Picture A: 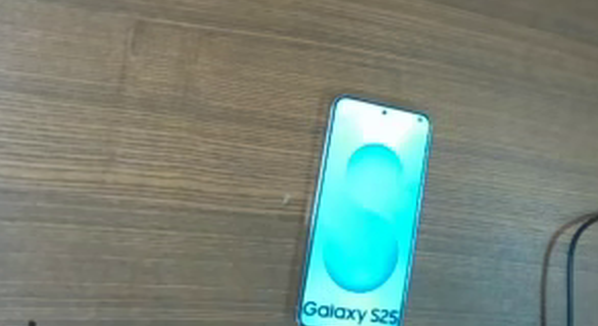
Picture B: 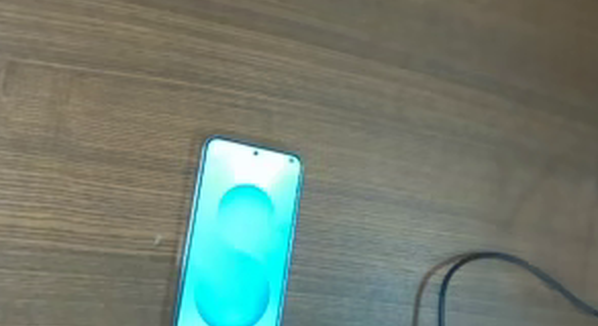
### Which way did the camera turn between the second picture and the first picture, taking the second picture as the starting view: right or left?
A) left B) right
A) left

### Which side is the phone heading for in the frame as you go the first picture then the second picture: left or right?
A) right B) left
B) left

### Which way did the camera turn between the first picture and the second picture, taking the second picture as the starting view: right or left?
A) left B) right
A) left

